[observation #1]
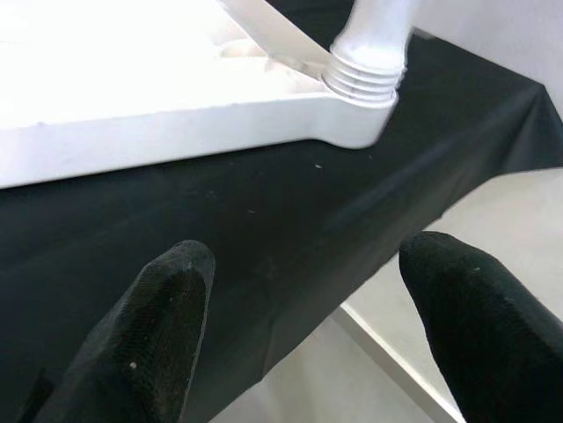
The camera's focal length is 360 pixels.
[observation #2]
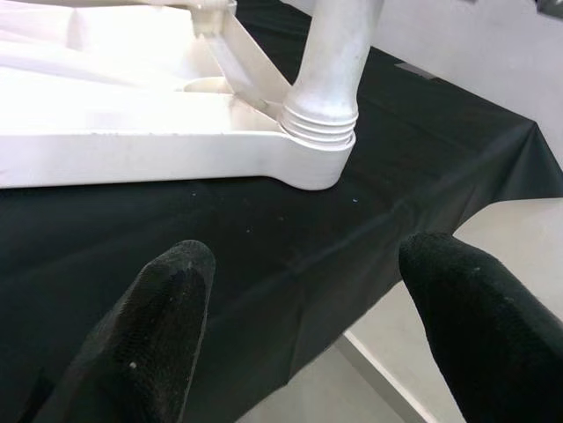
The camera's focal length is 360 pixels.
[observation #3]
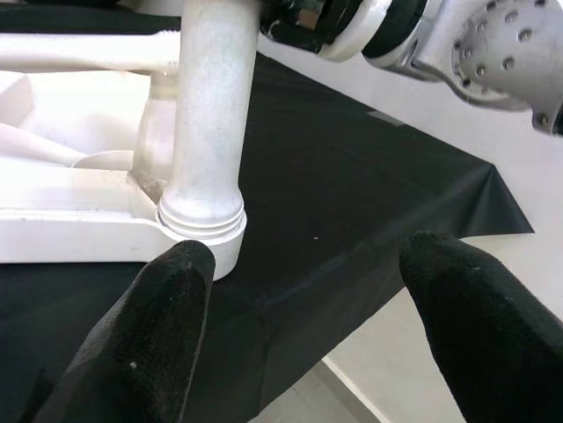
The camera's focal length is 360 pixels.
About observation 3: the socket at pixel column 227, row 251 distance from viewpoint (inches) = 10.7
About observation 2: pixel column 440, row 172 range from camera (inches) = 15.4
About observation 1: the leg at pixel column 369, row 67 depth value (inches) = 9.6
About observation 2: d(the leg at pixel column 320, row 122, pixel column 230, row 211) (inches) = 3.7
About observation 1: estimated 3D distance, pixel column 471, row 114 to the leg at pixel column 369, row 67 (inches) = 10.0
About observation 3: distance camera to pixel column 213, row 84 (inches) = 8.4
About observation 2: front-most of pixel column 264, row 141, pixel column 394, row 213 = pixel column 264, row 141
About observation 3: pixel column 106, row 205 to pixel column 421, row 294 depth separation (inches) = 7.1
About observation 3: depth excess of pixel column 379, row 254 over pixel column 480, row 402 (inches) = 12.3
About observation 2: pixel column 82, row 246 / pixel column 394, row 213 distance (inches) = 9.7
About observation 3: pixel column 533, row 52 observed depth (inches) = 6.9
